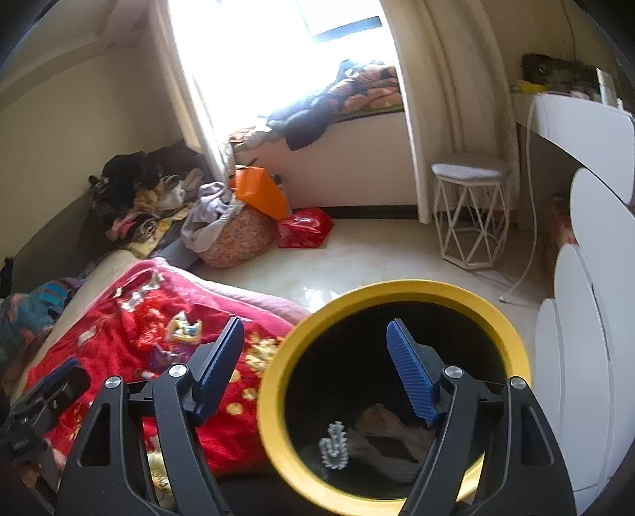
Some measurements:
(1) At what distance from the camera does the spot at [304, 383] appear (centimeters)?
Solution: Depth: 26 cm.
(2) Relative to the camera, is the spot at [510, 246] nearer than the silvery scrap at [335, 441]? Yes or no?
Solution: No
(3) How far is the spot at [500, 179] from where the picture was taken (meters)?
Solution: 0.65 m.
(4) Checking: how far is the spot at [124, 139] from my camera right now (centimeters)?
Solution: It's roughly 168 cm from the lens.
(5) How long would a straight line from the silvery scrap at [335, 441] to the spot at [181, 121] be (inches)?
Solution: Around 84 in.
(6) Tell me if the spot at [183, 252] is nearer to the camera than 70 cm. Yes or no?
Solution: No
